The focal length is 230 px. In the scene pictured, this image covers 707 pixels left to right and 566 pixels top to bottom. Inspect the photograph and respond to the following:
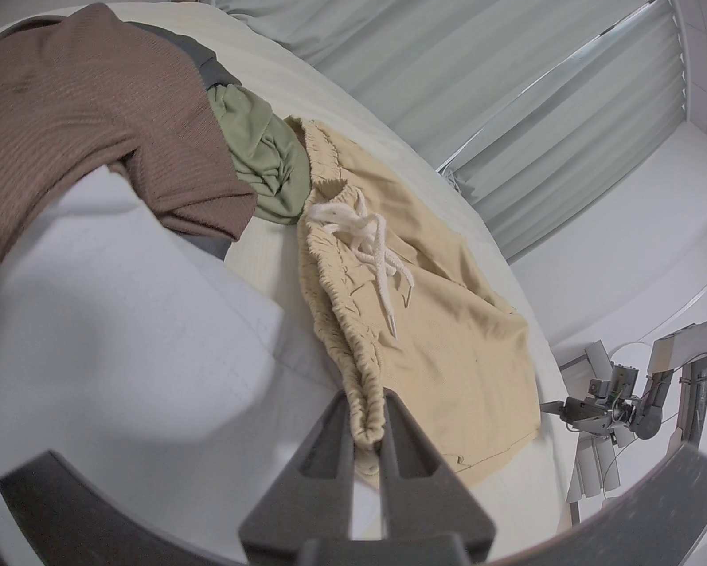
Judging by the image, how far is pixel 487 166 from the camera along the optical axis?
1.167 metres

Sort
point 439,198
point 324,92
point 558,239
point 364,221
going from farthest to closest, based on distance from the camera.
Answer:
point 558,239
point 439,198
point 324,92
point 364,221

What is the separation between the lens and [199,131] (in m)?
0.102

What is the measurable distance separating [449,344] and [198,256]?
217 mm

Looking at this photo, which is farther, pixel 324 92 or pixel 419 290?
pixel 324 92

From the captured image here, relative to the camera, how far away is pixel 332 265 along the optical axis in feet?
0.416

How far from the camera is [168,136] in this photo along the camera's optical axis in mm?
79

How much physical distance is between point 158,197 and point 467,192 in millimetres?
1621

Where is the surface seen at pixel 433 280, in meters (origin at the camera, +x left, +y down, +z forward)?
(-0.082, -0.003, 0.228)

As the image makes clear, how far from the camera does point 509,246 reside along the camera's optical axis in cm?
174.1

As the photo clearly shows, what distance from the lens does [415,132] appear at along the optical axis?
3.393 feet

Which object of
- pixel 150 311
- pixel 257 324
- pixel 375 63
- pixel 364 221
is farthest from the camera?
pixel 375 63

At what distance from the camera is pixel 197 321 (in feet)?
0.204

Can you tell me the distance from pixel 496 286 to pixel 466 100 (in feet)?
3.214

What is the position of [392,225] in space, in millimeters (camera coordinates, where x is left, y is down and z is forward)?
(-37, -54, 211)

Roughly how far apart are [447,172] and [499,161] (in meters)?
0.348

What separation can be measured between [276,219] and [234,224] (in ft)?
0.143

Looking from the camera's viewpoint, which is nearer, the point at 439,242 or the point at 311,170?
the point at 311,170

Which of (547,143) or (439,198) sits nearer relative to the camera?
(439,198)

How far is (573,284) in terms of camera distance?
1.532 meters

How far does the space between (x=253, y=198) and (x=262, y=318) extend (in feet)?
0.276

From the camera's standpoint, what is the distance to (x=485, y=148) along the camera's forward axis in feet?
3.664

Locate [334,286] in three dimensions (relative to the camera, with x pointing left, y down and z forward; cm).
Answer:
(0.9, 0.2, 11.3)
